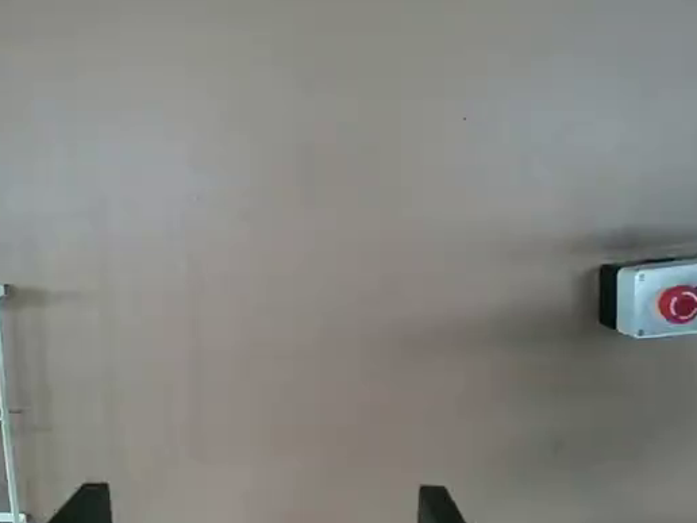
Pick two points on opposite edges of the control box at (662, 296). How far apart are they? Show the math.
True span ≈ 7.7 cm
Edges: (659, 260), (667, 335)
Span in pixels = √((667 − 659)² + (335 − 260)²) = 75 px
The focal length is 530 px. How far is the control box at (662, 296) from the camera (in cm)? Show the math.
Depth = focal length × true span ÷ span in pixels = 530 × 7.7 ÷ 75 = 54.4 cm
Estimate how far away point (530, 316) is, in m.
0.596
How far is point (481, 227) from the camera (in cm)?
57.6
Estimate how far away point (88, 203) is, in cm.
57.8
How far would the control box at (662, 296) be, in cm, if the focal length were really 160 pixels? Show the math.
Depth = focal length × true span ÷ span in pixels = 160 × 7.7 ÷ 75 = 16.4 cm
